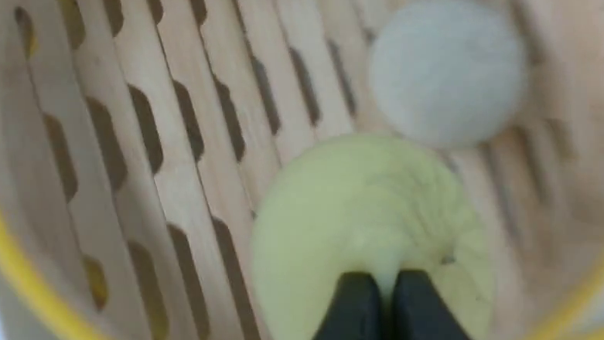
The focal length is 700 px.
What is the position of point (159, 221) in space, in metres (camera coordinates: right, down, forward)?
(-0.048, 0.017, 0.241)

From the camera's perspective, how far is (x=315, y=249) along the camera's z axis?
0.407ft

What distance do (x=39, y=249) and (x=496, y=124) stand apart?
14.9 centimetres

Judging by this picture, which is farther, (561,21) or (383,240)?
(561,21)

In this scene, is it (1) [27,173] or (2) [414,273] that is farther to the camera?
(1) [27,173]

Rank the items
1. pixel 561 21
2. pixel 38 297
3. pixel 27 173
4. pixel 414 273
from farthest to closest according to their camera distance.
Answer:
pixel 561 21, pixel 27 173, pixel 38 297, pixel 414 273

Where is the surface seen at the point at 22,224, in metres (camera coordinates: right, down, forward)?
(-0.084, 0.016, 0.222)

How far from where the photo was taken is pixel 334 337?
0.093 m

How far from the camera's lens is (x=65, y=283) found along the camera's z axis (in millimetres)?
226

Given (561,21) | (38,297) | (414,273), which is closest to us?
(414,273)

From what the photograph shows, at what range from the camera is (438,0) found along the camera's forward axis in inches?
8.76

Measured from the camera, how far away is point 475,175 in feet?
0.821

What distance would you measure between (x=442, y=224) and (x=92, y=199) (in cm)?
14.9

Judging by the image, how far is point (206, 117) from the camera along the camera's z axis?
246mm

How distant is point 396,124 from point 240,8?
2.80 inches

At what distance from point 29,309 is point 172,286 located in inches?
2.25

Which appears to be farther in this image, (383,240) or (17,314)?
(17,314)

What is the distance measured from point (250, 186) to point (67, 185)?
0.059 meters

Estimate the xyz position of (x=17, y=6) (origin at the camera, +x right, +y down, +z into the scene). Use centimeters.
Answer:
(-9.2, -5.3, 23.4)

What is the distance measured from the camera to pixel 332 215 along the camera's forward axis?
0.406ft

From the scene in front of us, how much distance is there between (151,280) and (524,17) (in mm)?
164

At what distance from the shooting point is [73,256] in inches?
9.26

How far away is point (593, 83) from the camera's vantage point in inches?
9.69
